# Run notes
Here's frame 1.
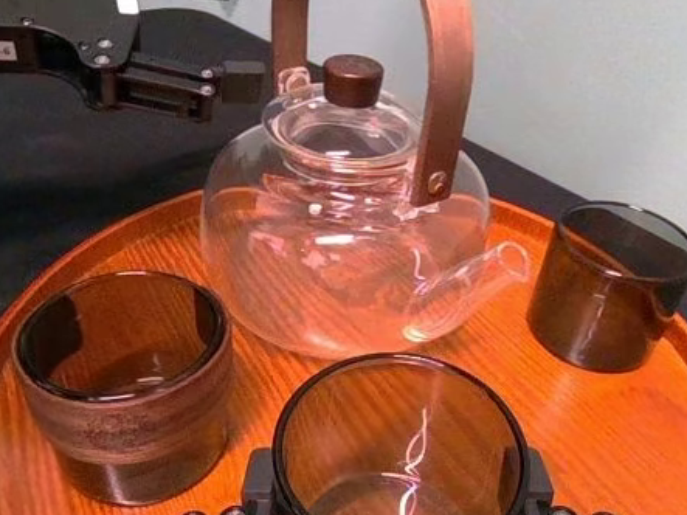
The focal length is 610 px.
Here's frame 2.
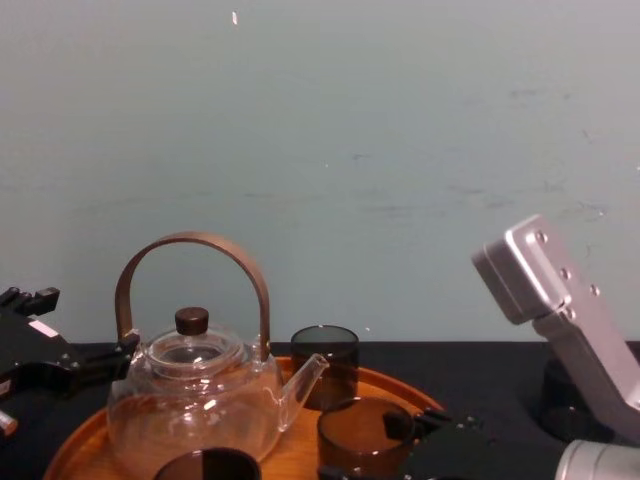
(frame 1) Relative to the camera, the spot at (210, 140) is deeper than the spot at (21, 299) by 19.0 centimetres.
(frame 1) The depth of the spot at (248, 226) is 26.1 centimetres.
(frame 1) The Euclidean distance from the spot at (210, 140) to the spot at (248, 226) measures 23.8 centimetres.
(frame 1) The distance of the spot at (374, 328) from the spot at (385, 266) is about 2.9 centimetres.
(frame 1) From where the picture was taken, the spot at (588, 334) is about 28.0 centimetres away.
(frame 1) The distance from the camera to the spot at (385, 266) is 25.0 centimetres.
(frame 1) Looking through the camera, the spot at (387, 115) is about 26.8 centimetres away.
